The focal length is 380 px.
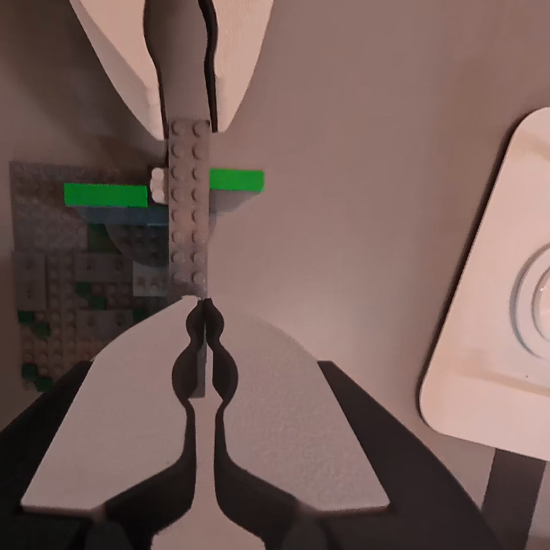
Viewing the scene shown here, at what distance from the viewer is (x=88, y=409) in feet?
0.24

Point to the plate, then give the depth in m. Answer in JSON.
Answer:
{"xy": [189, 214], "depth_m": 0.150}

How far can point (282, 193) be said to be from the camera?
25.0 cm

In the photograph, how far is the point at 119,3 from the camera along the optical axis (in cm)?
12.6

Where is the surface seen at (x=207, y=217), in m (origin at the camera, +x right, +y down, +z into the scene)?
(-0.029, -0.022, 0.153)

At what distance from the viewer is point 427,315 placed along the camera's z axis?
285 millimetres

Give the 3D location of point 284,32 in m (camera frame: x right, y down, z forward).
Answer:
(-0.001, -0.138, 0.249)

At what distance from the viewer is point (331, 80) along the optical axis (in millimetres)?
259

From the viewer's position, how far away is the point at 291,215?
9.92 inches

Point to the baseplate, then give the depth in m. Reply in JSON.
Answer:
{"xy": [45, 224], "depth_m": 0.200}

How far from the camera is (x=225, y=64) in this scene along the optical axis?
14.1cm

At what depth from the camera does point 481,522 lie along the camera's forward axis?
0.211ft
